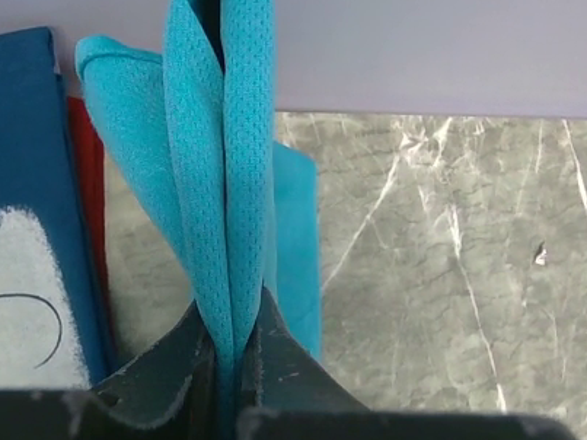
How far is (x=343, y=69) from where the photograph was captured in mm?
343

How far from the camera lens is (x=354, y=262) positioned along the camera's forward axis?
1.088ft

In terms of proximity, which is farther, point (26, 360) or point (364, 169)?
point (364, 169)

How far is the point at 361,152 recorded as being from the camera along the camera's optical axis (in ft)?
1.13

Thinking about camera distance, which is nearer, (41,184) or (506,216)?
(41,184)

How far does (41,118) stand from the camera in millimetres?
243

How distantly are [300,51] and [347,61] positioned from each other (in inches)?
1.16

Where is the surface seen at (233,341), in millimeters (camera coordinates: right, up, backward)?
(-11, -22, -102)

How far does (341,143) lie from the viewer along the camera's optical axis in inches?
13.47

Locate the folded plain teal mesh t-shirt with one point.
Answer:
(223, 137)

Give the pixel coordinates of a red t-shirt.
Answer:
[88, 204]

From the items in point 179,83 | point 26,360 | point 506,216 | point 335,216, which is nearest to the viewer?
point 179,83

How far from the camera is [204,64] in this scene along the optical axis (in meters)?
0.11

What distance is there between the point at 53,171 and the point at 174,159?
0.15m

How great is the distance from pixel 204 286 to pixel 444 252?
263 millimetres

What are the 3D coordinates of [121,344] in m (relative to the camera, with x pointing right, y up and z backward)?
(-0.089, -0.064, -0.289)

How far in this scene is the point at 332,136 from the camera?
342mm

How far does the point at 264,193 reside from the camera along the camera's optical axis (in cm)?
11.2

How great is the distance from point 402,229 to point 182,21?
0.25 meters
